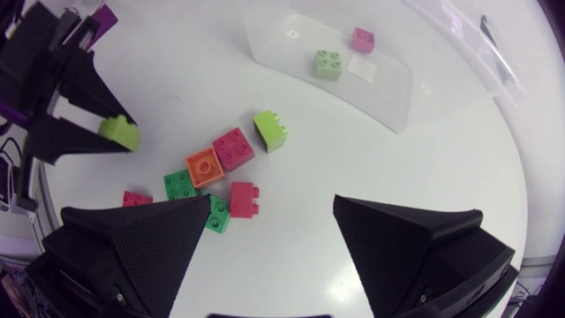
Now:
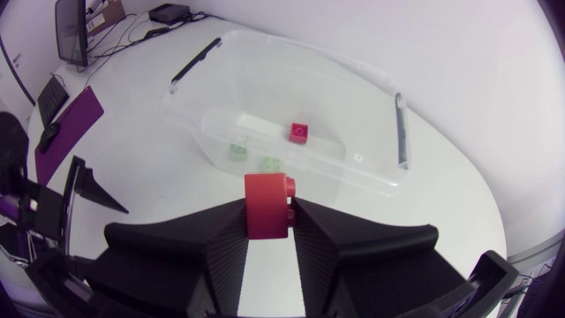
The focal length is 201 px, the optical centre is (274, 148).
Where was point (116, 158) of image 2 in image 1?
[124, 60]
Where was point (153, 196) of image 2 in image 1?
[163, 97]
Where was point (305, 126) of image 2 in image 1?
[371, 35]
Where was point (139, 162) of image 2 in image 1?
[152, 59]
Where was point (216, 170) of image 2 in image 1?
[256, 66]
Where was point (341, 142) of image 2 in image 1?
[407, 65]
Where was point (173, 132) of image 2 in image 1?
[201, 27]
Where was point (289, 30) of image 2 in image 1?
out of view
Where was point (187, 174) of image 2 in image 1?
[215, 69]
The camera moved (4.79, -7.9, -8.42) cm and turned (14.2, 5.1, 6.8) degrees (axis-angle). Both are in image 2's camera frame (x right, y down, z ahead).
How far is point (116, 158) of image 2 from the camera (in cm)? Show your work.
In image 1: (124, 60)
Lens distortion: too large to triangulate
Depth: about 33.9 cm
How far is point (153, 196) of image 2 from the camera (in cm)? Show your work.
In image 1: (163, 97)
Lens distortion: too large to triangulate
Depth: about 30.9 cm
